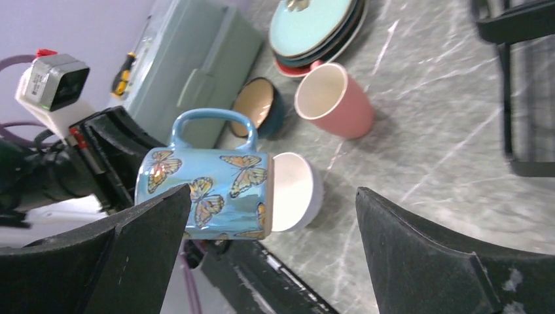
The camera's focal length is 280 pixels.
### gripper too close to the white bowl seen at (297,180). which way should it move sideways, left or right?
Left

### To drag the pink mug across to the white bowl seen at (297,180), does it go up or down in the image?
Down

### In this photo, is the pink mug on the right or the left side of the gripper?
Right

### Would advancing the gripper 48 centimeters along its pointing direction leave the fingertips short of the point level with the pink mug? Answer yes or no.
No

